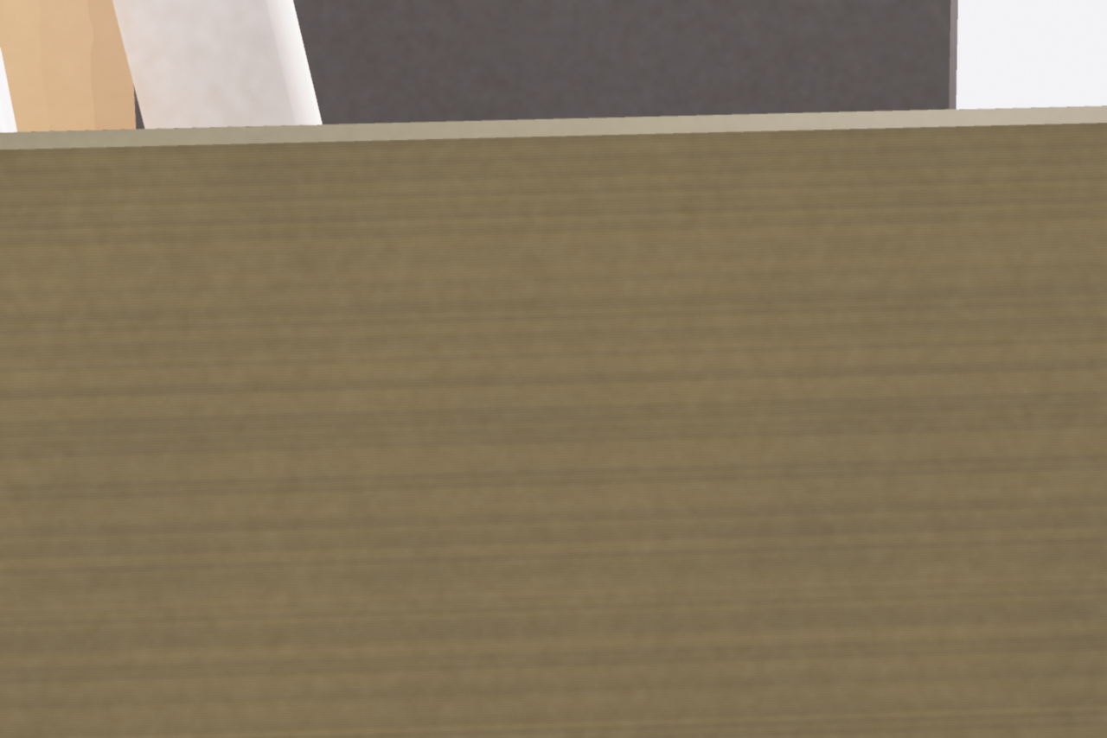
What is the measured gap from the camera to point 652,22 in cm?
167.9

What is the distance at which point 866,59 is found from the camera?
5.302ft

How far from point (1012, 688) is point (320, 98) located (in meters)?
1.07

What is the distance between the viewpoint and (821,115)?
769 mm

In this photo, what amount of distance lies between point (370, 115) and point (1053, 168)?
106.1 cm

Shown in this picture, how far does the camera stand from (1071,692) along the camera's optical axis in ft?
2.60

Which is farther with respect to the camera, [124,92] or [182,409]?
[124,92]

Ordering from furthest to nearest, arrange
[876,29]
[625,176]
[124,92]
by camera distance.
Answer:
[124,92]
[876,29]
[625,176]

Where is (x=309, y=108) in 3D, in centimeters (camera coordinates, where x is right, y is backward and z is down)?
(-7.9, -107.7, -8.5)

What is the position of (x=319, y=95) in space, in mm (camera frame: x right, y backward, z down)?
(-127, -1810, -149)

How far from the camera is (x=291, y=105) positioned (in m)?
1.07

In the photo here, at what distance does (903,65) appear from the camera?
160.6 cm

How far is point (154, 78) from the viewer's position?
1061 millimetres

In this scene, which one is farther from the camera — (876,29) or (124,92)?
(124,92)

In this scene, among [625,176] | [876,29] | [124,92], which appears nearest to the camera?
[625,176]

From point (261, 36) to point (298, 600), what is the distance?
324 mm

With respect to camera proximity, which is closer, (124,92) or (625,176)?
(625,176)

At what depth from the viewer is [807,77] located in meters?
1.64

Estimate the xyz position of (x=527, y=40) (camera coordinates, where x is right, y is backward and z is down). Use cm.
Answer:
(-1.3, -172.5, -17.1)

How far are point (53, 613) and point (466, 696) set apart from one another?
99 millimetres

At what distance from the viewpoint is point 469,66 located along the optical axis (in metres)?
1.75

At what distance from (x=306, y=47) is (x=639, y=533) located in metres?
1.06
